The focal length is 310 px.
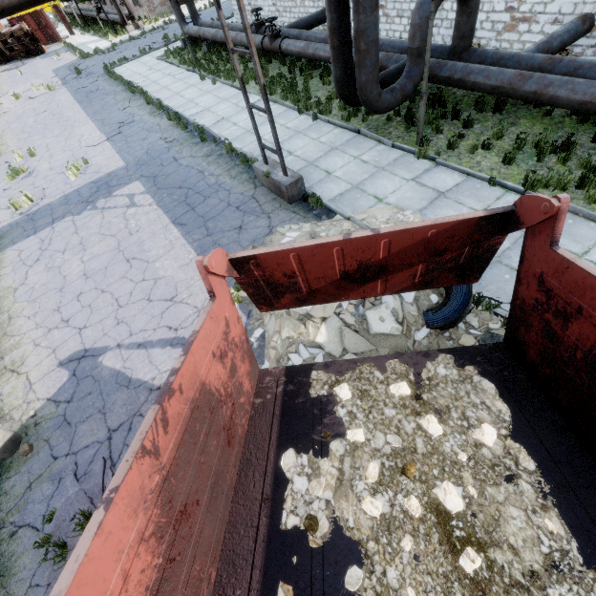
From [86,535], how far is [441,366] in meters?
3.26

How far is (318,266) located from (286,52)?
14.8 meters

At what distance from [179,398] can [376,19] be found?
8.79 metres

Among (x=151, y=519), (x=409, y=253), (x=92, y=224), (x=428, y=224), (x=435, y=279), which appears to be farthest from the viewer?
(x=92, y=224)

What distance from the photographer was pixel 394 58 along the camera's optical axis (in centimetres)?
979

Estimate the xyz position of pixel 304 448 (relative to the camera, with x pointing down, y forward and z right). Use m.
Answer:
(1.45, 2.96, 0.06)

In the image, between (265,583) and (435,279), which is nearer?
(265,583)

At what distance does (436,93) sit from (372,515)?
11785mm

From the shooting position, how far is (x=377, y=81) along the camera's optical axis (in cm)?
781

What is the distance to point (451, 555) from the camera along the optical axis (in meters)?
2.07

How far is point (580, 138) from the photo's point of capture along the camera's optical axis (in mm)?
7509

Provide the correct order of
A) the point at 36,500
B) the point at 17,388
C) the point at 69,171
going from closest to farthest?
1. the point at 36,500
2. the point at 17,388
3. the point at 69,171

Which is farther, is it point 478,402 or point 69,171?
point 69,171

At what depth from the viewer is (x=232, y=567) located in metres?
2.29

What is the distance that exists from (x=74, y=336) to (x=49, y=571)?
4358 millimetres

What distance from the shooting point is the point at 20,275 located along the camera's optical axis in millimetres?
9065

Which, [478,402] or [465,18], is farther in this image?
[465,18]

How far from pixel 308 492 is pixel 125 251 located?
8.39 m

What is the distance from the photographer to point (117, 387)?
19.7 ft

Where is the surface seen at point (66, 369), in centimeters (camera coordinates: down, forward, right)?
(151, 656, -493)

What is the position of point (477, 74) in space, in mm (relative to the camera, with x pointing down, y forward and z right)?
(-5961, 8108, 4792)

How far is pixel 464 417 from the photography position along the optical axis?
112 inches

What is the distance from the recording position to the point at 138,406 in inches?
223
